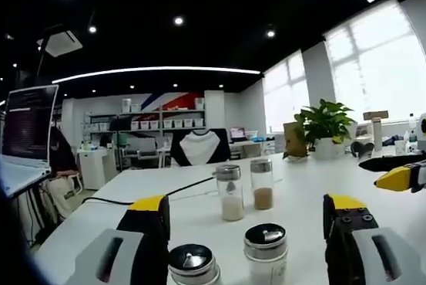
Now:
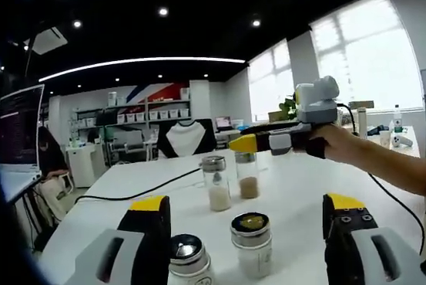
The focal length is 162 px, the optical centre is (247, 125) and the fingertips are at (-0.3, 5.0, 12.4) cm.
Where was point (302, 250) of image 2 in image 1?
[316, 263]
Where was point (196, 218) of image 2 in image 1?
[207, 227]
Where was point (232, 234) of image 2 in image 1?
[245, 245]
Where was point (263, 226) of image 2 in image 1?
[279, 239]
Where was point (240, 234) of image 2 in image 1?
[254, 246]
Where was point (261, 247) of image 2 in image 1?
[276, 260]
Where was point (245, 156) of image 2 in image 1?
[260, 165]
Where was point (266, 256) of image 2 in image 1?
[280, 270]
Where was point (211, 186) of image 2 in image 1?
[224, 195]
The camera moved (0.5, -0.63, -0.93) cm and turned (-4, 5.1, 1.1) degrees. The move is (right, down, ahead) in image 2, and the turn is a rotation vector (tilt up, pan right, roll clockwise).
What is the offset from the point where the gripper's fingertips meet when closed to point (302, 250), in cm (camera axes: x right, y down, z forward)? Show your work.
In image 1: (316, 263)
Lens distortion: too large to triangulate
Estimated depth ≈ 18.1 cm
Right of the camera ≈ 8.3 cm
Down from the camera ≈ 18.9 cm
From the fingertips = (right, down, depth) - fingertips = (8.3, 18.9, 18.1) - (-0.3, 5.0, 12.4) = (8.6, 13.9, 5.7) cm
Would the fingertips close on that exact spot? no
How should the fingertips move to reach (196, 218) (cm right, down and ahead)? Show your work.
In image 1: (207, 227)
Lens distortion: too large to triangulate
Estimated depth ≈ 30.1 cm
Right of the camera ≈ -11.1 cm
Down from the camera ≈ 20.2 cm
From the fingertips = (right, down, depth) - fingertips = (-11.1, 20.2, 30.1) - (-0.3, 5.0, 12.4) = (-10.8, 15.2, 17.7) cm
Would the fingertips close on that exact spot? no
